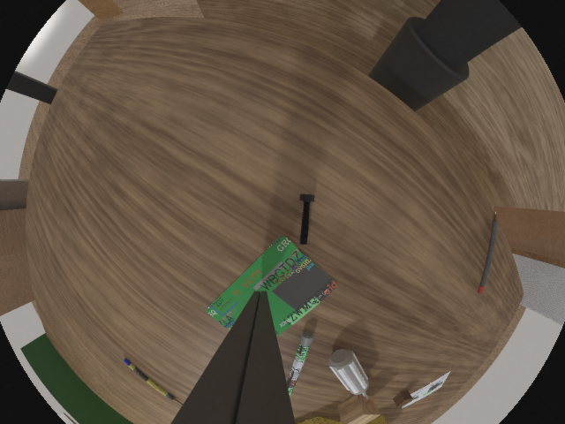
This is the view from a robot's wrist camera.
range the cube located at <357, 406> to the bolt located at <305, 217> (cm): 22
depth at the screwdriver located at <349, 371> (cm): 10
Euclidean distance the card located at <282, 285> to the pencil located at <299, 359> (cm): 7
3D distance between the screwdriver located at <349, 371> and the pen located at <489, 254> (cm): 20
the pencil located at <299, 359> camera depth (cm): 12
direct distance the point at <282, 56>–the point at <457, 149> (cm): 50
